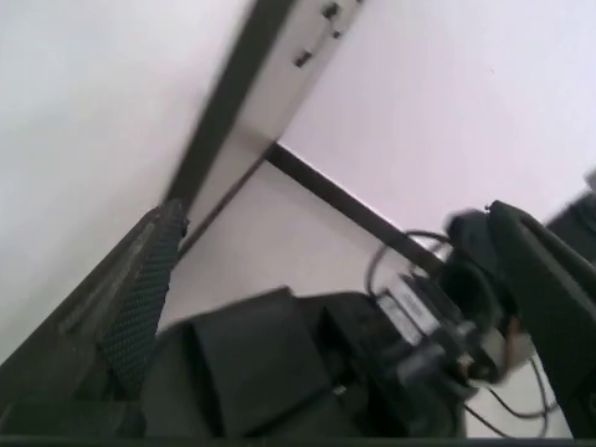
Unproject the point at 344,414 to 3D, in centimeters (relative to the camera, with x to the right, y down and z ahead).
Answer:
(3.0, 12.4, 26.1)

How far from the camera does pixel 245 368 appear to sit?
0.265m

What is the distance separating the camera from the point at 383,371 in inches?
9.95

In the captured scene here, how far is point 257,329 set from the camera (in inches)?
11.18

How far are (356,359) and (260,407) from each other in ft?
0.227

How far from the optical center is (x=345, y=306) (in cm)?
29.6

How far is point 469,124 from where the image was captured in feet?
3.082

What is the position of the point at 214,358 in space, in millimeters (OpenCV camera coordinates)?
(-54, 87, 263)

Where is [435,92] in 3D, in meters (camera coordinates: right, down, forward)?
(0.321, -0.307, 0.946)

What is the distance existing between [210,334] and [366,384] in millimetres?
109

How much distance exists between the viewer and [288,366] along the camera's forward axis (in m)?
0.272

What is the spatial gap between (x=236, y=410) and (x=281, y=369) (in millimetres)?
39

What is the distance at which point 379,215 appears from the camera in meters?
1.118

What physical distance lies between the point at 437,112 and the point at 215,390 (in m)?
0.875

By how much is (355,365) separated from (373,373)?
0.016 meters

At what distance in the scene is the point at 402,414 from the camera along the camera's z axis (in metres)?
0.240

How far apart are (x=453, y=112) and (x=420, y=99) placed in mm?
83

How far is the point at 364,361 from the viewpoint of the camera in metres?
0.262
